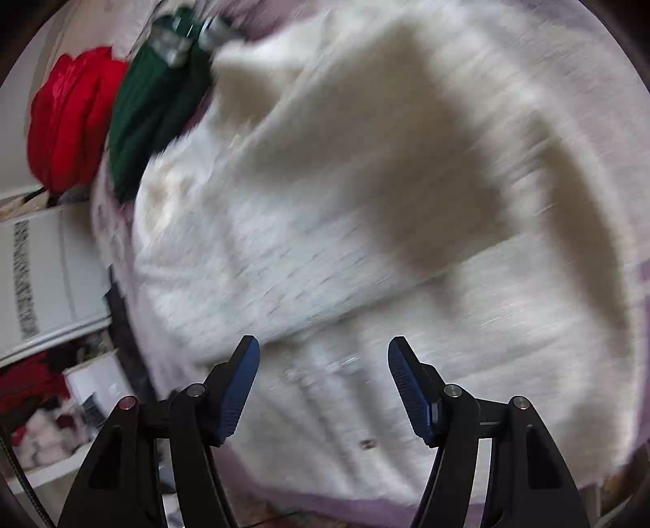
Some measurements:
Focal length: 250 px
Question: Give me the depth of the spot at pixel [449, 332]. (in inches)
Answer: 8.0 in.

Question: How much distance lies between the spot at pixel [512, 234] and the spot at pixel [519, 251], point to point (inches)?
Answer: 0.6 in.

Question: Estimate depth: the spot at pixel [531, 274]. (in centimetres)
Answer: 15.6 cm.

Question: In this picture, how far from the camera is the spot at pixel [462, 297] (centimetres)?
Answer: 19.2 cm.

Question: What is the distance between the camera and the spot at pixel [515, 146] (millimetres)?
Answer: 141 mm.

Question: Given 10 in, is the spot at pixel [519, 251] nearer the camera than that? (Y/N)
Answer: Y.

